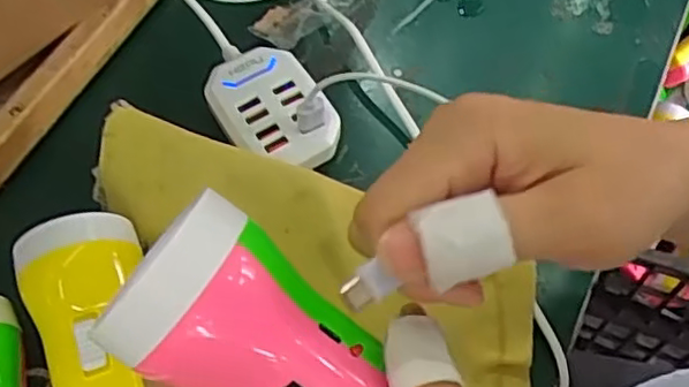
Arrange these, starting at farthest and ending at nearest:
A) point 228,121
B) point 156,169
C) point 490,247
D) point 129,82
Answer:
point 129,82
point 228,121
point 156,169
point 490,247

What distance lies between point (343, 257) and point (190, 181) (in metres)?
0.08

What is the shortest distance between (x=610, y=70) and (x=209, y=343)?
308mm

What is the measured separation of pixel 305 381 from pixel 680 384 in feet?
1.05

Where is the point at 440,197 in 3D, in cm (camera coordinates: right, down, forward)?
(2.7, 0.1, 20.1)

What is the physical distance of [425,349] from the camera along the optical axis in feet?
0.66

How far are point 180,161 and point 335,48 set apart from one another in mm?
130

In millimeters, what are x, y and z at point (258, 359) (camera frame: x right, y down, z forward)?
(-23, 45, 195)

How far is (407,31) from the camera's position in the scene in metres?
0.42

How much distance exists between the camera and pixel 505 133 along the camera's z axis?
0.20 meters

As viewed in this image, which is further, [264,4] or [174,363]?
[264,4]

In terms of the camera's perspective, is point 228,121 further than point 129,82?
No

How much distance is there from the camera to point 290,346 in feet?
0.65

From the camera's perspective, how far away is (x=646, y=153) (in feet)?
0.68

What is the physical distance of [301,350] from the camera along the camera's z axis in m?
0.20

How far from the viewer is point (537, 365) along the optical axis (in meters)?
0.32

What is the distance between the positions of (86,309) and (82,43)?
168mm

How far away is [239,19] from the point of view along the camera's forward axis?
40.9 centimetres

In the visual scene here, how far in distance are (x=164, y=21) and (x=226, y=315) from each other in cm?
25.5

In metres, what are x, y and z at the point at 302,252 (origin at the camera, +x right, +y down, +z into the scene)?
(-0.019, 0.027, 0.332)

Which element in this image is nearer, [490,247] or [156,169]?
[490,247]

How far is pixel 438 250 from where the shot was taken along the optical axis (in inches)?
7.52

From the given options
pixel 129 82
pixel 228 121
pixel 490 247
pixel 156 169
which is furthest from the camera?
pixel 129 82
